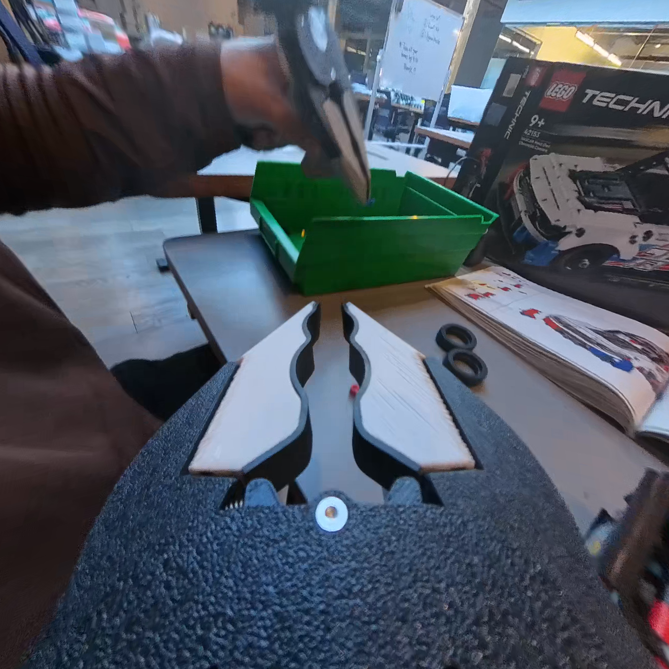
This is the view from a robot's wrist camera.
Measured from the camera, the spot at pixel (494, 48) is 4.7 meters away.
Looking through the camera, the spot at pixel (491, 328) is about 0.3 meters away.
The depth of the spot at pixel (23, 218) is 1.7 meters.
